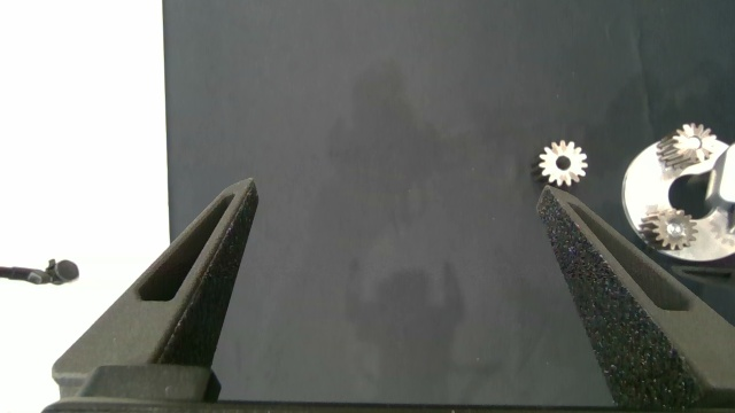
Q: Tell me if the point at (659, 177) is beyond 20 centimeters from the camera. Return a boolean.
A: true
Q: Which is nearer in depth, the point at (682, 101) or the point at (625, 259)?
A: the point at (625, 259)
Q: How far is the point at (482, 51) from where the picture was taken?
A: around 46.8 centimeters
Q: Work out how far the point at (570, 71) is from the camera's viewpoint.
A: around 45.2 centimeters
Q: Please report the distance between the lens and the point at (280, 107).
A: around 48.4 centimeters
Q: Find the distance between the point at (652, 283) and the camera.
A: around 8.4 centimeters
